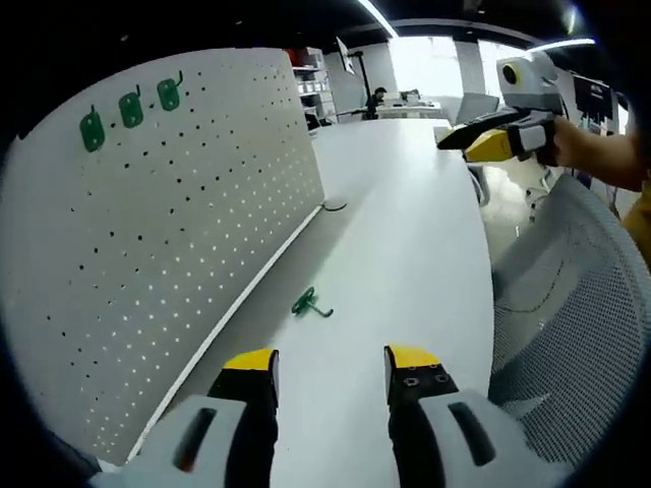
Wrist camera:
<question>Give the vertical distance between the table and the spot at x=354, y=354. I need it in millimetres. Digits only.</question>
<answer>0</answer>
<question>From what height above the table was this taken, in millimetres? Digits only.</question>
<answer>230</answer>
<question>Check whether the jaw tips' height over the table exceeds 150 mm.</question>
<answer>nope</answer>
